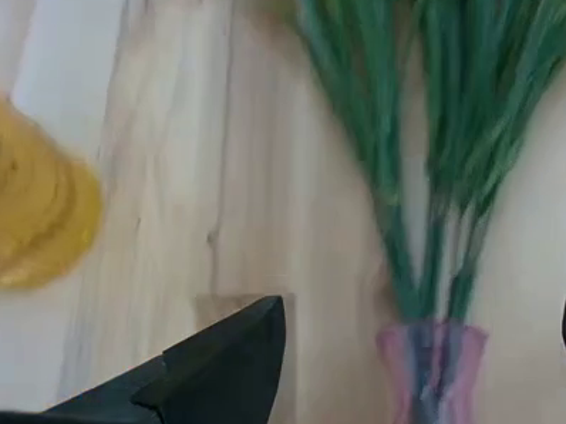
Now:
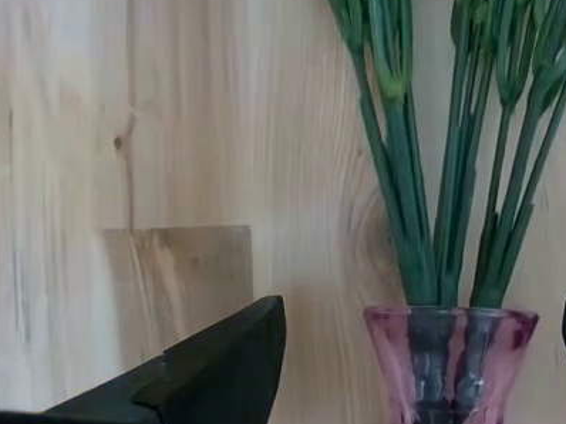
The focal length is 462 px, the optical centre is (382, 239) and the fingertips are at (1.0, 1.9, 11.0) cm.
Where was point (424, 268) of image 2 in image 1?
[413, 304]
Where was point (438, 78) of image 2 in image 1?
[417, 202]
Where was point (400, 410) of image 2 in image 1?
[401, 397]
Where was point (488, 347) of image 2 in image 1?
[460, 349]
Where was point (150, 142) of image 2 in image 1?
[230, 238]
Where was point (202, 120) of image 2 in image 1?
[266, 225]
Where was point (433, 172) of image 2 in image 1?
[417, 254]
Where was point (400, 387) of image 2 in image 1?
[401, 380]
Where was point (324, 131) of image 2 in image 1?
[347, 235]
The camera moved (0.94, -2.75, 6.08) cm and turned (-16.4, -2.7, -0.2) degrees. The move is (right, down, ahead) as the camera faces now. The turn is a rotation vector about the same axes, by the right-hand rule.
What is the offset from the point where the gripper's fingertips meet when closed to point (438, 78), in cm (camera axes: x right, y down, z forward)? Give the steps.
In image 1: (417, 202)
Lens distortion: small, but there's too little parallax to triangulate reliably
Estimated depth ≈ 12.2 cm
Right of the camera = (x - centre x) × depth / focal length = (438 - 382) × 12.2 / 462 = 1.5 cm
Down from the camera = (y - centre y) × depth / focal length = (78 - 239) × 12.2 / 462 = -4.3 cm
Offset = (right, down, depth) - fingertips = (1.5, -4.3, 12.2) - (1.0, 1.9, 11.0) = (0.5, -6.2, 1.2) cm
Would the fingertips close on that exact spot? no
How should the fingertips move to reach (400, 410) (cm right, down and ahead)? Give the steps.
In image 1: (401, 397)
Lens distortion: small
With the camera's turn undone = (401, 397) rotated by (16.4, 2.7, 0.2) degrees = (421, 259)
Parallax in y = 259 - 410 = -151 px
Pixels from centre = 259 - 239 = 20 px
Depth = (focal length × move down - pixels from centre × move ahead) / parallax = (462 × (-2.75) - 20 × 6.08) / (-151) = (-1270.5 - 121.6) / (-151) = -1392.1 / (-151) = 9.2 cm
Right of the camera = (x - centre x) × depth / focal length = (400 - 382) × 9.2 / 462 = 0.4 cm
Down from the camera = (y - centre y) × depth / focal length = (410 - 239) × 9.2 / 462 = 3.4 cm
Offset = (right, down, depth) - fingertips = (0.4, 3.4, 9.2) - (1.0, 1.9, 11.0) = (-0.6, 1.5, -1.8) cm
Would the fingertips close on that exact spot? yes
